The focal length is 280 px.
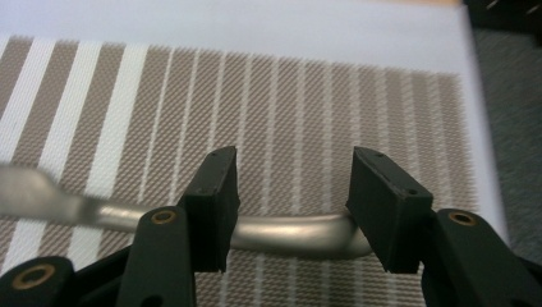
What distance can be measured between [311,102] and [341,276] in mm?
75

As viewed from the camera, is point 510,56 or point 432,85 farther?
point 510,56

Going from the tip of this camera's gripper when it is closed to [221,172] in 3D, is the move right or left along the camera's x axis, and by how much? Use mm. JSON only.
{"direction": "left", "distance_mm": 23}

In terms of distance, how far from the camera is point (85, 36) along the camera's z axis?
137mm

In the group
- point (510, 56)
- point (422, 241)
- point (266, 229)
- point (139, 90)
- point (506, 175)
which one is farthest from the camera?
point (510, 56)

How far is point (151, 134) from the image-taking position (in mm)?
122

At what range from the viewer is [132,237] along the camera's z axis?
109 millimetres

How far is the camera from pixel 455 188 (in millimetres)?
119

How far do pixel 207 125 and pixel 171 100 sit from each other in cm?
2.1

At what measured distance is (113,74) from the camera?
0.131 m

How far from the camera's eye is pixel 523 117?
0.924 m

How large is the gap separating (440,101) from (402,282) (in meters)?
0.085

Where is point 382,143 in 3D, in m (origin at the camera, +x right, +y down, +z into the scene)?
(0.051, -0.005, 0.124)

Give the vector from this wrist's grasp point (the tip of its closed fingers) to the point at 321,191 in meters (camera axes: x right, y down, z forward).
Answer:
(0.013, 0.007, 0.004)

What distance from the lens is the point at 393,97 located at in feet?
0.432

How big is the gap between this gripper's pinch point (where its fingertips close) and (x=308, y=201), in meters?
0.014

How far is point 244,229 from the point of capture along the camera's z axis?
0.107 meters

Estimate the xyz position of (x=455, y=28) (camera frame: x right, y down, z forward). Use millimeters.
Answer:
(99, -67, 146)

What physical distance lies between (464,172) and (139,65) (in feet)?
0.516

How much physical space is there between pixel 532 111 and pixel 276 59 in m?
1.192

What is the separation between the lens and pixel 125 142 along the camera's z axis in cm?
12.1

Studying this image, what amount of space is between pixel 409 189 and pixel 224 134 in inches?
3.09

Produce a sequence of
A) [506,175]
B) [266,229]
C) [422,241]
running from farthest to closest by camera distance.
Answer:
1. [506,175]
2. [266,229]
3. [422,241]

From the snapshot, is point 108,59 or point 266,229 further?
point 108,59

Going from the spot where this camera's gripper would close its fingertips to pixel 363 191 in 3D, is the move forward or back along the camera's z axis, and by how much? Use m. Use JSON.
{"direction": "back", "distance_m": 0.026}

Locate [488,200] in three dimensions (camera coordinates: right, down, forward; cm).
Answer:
(9.4, 2.0, 11.8)

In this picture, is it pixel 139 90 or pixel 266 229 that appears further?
pixel 139 90
